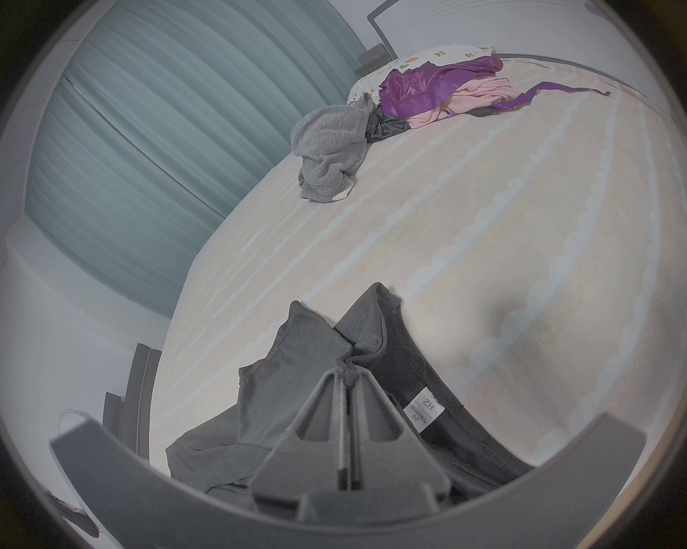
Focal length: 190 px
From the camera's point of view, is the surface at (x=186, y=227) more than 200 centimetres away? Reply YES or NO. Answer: NO
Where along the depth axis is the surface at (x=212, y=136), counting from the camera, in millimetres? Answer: Approximately 923 millimetres.
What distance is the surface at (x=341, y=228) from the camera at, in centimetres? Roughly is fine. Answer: It's roughly 25 centimetres from the lens.
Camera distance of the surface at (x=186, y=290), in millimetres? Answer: Maybe 789 millimetres.
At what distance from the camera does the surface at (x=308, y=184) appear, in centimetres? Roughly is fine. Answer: Looks like 31 centimetres.
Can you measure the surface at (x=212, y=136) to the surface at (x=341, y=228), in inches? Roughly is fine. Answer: It comes to 57 inches.
